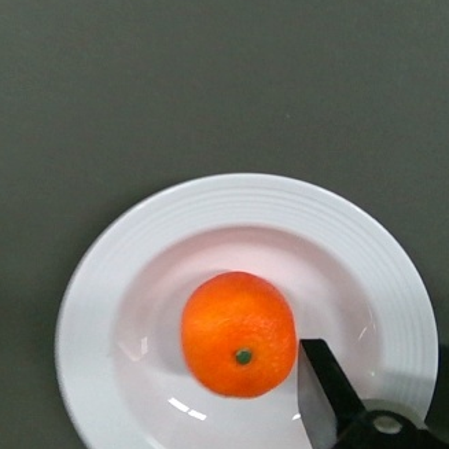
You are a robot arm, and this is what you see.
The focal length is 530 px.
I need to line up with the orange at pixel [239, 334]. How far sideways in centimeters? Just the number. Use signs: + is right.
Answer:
4.2
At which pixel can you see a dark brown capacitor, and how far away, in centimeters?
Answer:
no dark brown capacitor in this image
